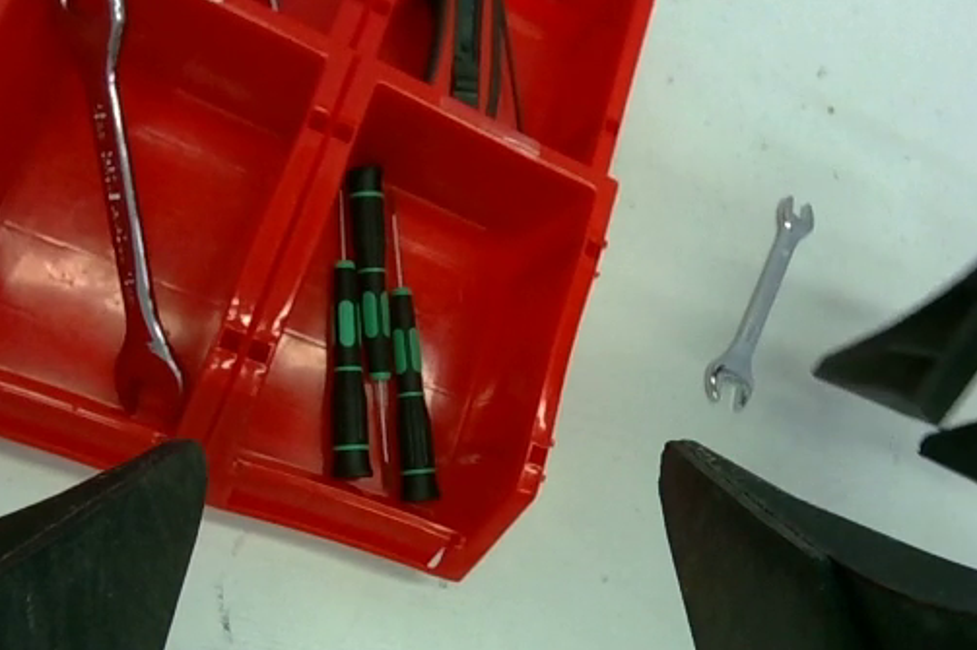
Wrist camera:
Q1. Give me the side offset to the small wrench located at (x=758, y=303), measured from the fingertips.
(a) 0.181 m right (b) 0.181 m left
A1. (a)

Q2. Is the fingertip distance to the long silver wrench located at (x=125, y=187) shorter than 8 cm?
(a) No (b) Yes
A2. (a)

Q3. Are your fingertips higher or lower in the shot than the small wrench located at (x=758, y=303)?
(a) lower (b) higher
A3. (a)

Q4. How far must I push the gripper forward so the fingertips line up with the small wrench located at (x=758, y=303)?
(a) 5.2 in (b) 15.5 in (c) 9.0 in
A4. (c)

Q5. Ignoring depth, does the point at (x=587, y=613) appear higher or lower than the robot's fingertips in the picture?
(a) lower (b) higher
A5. (a)

